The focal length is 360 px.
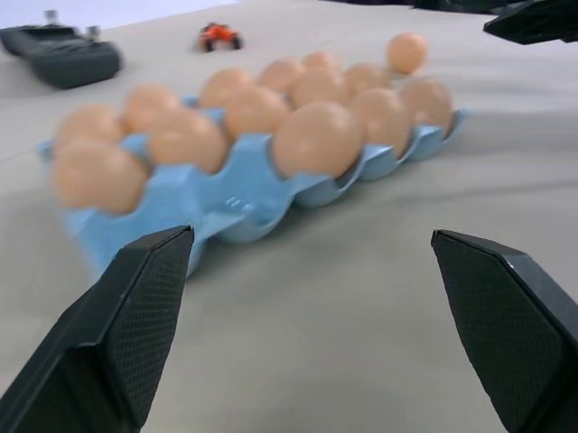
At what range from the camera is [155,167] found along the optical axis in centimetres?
18.4

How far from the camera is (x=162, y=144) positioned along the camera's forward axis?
0.180 metres

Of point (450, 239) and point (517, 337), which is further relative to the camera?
point (450, 239)

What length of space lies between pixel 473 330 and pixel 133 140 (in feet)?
0.591

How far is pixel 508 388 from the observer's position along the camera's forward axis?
69 millimetres

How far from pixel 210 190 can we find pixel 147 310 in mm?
117

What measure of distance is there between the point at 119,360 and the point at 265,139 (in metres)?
0.151

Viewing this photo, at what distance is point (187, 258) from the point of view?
100mm

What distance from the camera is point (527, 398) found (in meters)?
0.064

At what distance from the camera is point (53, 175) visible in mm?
167

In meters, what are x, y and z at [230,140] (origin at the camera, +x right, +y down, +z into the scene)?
(-0.033, -0.045, 0.207)

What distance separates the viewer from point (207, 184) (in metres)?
0.182

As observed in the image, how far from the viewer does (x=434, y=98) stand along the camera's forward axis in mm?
232

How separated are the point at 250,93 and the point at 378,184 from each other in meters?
0.102

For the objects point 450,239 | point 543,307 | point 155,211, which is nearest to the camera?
point 543,307

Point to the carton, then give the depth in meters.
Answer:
[254,185], 0.193 meters

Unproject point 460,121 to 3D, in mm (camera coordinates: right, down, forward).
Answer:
(122, -68, 249)
